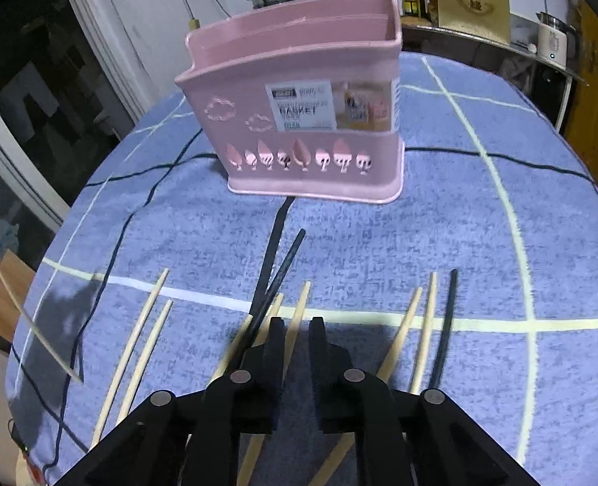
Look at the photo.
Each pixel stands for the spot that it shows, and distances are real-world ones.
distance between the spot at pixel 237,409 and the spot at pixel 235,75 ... 16.1 cm
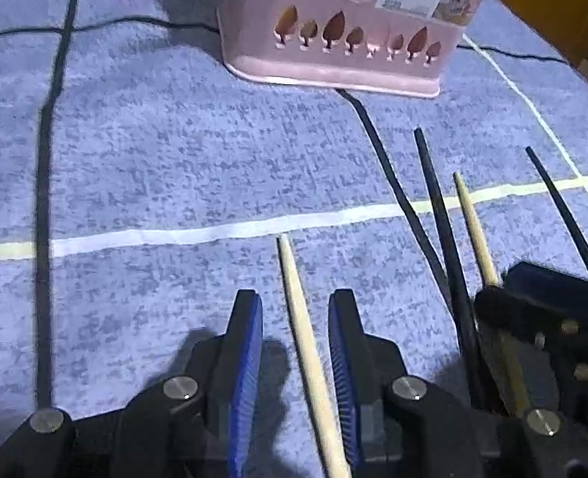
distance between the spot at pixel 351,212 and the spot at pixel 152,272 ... 9.1 cm
